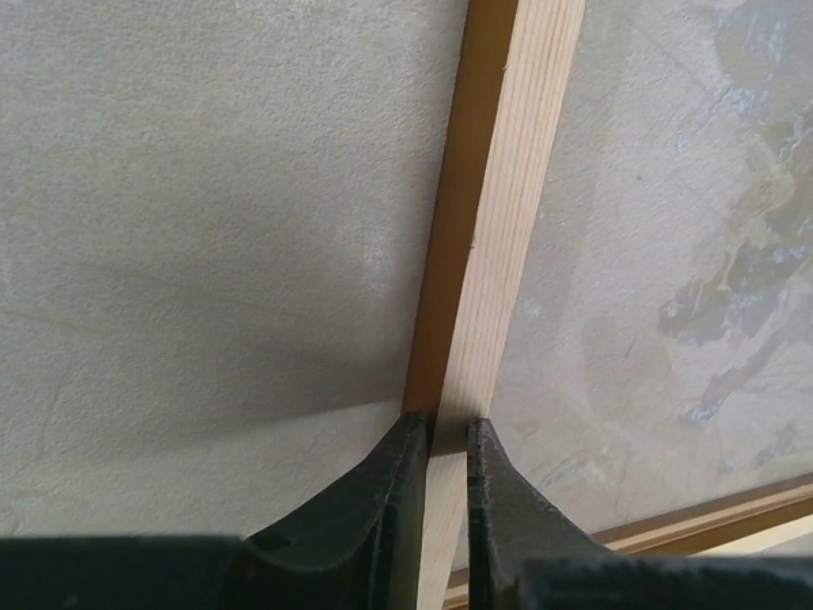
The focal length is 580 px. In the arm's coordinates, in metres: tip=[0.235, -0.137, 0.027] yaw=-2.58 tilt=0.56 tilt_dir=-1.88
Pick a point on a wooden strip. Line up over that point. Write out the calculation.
Wooden strip: pixel (519, 40)
Going straight down, the gripper lands at: (423, 392)
Error right in the image ≈ 0.018 m
Error up in the image ≈ 0.088 m
Image right, in the arm's axes = (cos(yaw), sin(yaw)) = (cos(-2.58), sin(-2.58)) = (-0.846, -0.533)
Image up, in the arm's axes = (-sin(yaw), cos(yaw)) = (0.533, -0.846)
Move = error right × image right + error up × image up = 0.018 × (-0.846, -0.533) + 0.088 × (0.533, -0.846) = (0.032, -0.084) m
Target = tip + move = (0.235, -0.137) + (0.032, -0.084) = (0.267, -0.221) m
Length of the move = √(0.032² + (-0.084)²) = 0.090 m
Lined up before the move (within 0.02 m)? 0.090 ≥ 0.02, so no
